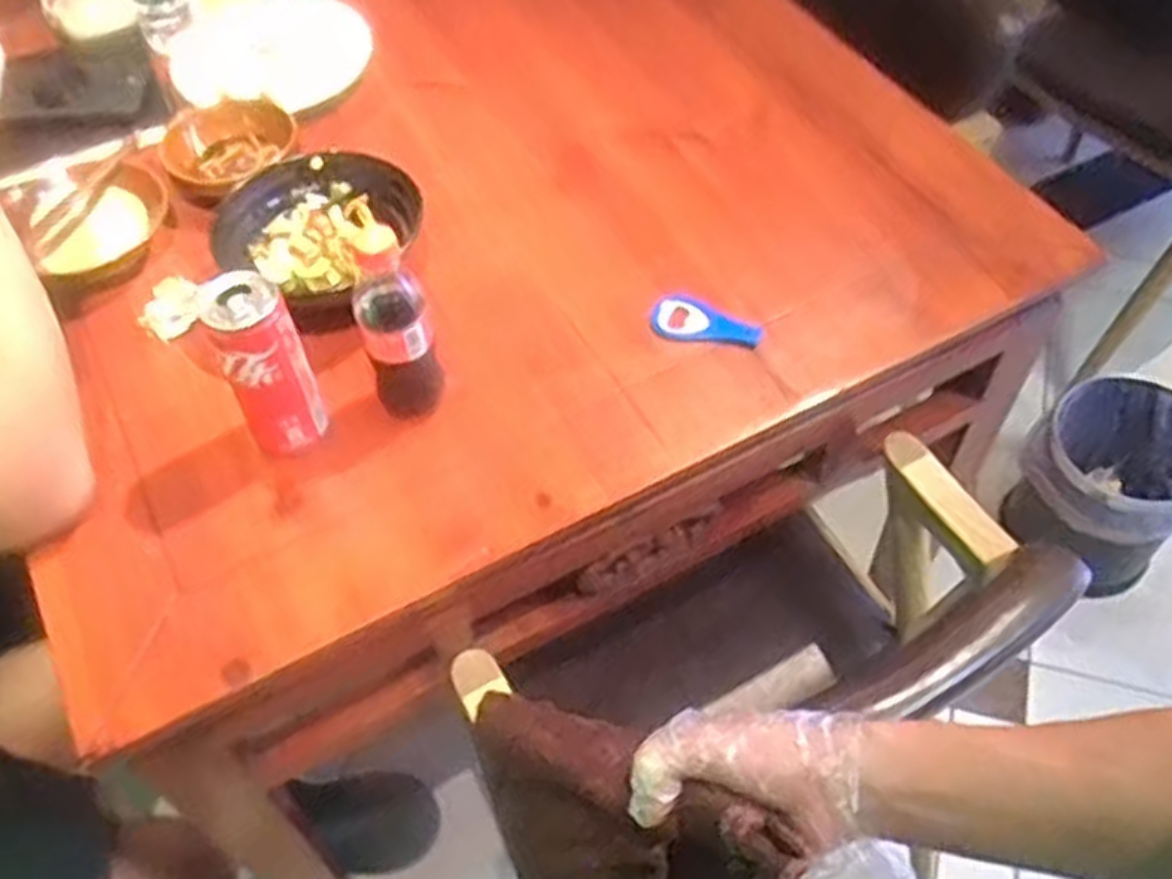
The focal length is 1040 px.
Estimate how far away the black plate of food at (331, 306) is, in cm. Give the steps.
Edge pixels: (408, 174), (295, 321)
Real size ~ 15.7 cm
Apparent size = sqrt((408 - 295)**2 + (321 - 174)**2) = 185 px
Distance = focal length * real size / apparent size = 1040 * 15.7 / 185 = 88.3 cm
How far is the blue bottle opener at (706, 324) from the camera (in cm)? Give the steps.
Edge pixels: (649, 318), (762, 329)
Real size ~ 9.5 cm
Apparent size = sqrt((762 - 649)**2 + (329 - 318)**2) = 114 px
Distance = focal length * real size / apparent size = 1040 * 9.5 / 114 = 86.7 cm
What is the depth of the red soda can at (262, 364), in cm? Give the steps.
Edge pixels: (226, 272), (301, 451)
Real size ~ 14.0 cm
Apparent size = sqrt((301 - 226)**2 + (451 - 272)**2) = 194 px
Distance = focal length * real size / apparent size = 1040 * 14.0 / 194 = 75.1 cm
